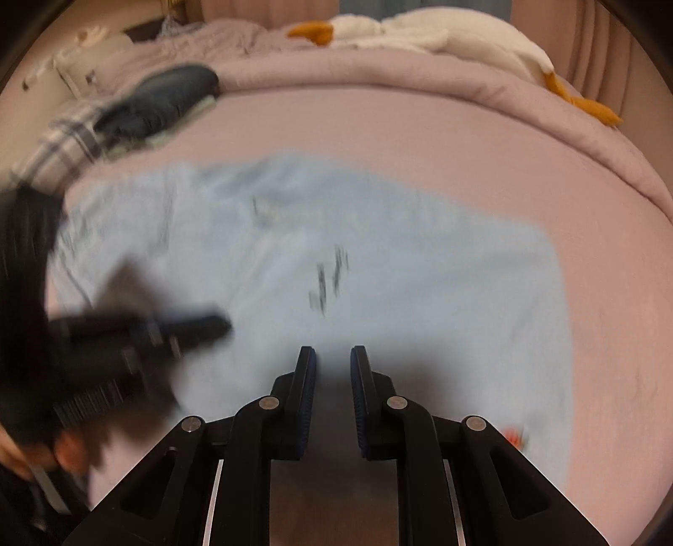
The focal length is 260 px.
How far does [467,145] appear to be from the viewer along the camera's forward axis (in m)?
0.247

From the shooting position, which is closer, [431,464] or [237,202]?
[431,464]

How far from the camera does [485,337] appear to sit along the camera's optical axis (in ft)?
0.428

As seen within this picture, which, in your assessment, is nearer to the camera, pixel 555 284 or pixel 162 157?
pixel 555 284

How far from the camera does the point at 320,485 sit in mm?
97

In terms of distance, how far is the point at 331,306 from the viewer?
146mm

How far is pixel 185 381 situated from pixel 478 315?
17.5 centimetres

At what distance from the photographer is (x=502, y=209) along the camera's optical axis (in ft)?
0.619

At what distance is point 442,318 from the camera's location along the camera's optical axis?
13.8cm

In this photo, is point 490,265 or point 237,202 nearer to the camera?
point 490,265

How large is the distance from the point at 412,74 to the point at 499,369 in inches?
18.39

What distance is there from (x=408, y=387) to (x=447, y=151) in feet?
0.815

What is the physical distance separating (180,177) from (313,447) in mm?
260

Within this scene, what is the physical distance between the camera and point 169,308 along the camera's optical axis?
0.152 metres

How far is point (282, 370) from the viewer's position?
0.128 metres

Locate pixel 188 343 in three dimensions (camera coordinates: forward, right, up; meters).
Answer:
(0.126, -0.083, -0.031)

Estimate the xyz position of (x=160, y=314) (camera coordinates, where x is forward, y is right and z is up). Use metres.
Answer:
(0.149, -0.121, -0.018)
